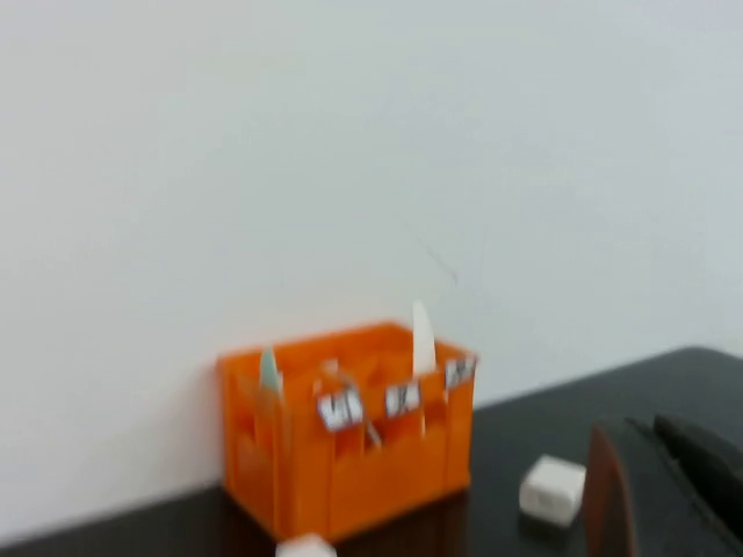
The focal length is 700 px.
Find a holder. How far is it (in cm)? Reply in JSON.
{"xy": [347, 475], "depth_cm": 55.7}
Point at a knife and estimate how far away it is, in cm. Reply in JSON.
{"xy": [423, 338], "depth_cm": 62.4}
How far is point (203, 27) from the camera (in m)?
0.542
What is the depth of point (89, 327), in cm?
55.4
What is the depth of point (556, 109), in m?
0.751
